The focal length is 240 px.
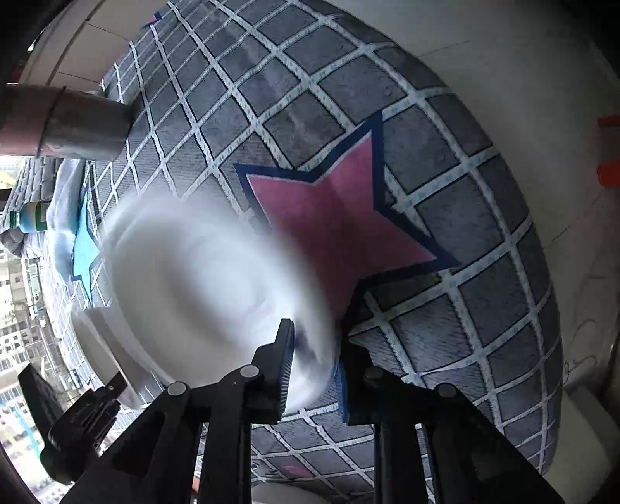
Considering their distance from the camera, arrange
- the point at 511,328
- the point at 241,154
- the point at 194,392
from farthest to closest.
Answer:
the point at 241,154
the point at 511,328
the point at 194,392

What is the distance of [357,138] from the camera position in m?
0.10

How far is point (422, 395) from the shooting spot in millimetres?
65

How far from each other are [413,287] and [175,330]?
0.479 feet

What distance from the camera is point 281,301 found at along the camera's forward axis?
11.9 centimetres

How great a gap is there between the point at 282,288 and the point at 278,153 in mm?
72

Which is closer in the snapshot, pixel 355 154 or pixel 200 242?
pixel 355 154

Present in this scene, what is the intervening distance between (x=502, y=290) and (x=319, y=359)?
9.8cm

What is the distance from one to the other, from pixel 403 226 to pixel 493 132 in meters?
0.08

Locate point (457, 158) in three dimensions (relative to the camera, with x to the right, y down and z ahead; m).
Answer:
(0.068, -0.050, 0.089)

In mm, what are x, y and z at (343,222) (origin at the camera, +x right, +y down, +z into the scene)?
(15, -21, 114)

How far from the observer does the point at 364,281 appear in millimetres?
116

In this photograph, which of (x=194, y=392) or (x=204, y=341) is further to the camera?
(x=204, y=341)

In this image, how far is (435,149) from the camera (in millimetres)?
92

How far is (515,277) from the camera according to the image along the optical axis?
0.09 meters

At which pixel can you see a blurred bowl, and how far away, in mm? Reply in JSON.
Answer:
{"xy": [202, 294], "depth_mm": 136}

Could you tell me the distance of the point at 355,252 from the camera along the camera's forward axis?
0.12 metres

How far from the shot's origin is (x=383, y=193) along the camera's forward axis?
0.344 feet

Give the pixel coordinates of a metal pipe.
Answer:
[69,124]
